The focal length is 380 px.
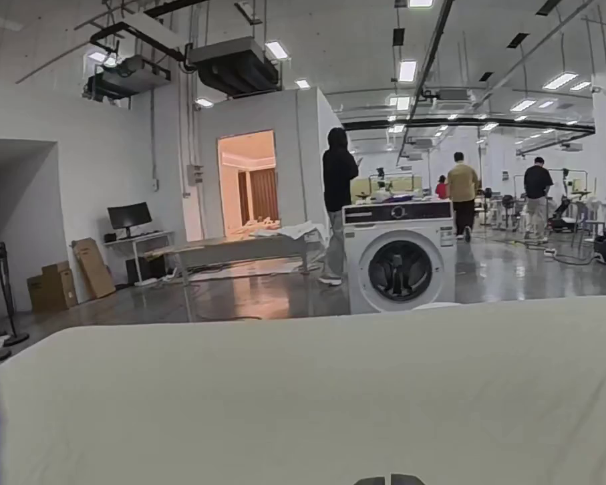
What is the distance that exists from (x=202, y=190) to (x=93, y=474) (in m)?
7.238

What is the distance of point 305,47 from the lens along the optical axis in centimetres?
865.4

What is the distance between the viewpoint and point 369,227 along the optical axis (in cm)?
201.0

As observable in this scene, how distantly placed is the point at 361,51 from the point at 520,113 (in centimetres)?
397.3

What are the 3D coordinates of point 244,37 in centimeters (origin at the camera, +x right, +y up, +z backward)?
(-104.9, 320.1, -551.7)

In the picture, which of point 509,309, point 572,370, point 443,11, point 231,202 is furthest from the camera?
point 231,202

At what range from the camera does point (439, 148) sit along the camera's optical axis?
769.6 centimetres

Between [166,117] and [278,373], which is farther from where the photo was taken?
[166,117]

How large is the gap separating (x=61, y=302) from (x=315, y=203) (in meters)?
4.537

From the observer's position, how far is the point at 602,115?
535.1cm

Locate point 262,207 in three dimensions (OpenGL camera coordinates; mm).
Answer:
(-817, 703, -7606)

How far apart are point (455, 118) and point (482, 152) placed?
36.80 inches

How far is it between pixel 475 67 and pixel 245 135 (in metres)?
5.437

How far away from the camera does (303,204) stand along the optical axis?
23.207 ft

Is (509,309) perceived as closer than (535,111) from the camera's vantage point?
Yes

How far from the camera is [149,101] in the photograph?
659.8 centimetres

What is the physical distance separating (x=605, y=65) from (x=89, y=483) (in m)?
8.128

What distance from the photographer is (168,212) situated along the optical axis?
6745 mm

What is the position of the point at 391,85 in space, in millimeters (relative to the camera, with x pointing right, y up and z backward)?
(1938, 3849, -8599)

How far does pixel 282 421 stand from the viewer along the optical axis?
1.645 ft

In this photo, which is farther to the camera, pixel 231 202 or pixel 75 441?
pixel 231 202

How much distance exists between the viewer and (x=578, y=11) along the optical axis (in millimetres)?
4625

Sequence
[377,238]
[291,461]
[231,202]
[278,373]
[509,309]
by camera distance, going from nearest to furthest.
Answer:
[291,461] < [278,373] < [509,309] < [377,238] < [231,202]
